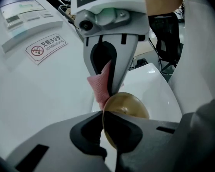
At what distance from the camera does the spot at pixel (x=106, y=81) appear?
89 millimetres
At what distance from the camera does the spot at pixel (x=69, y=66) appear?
294 millimetres
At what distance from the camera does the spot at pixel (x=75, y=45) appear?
346 millimetres
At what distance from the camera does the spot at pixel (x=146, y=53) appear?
1859 millimetres
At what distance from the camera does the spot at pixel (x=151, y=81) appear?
262 millimetres
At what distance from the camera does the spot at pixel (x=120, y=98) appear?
136 millimetres
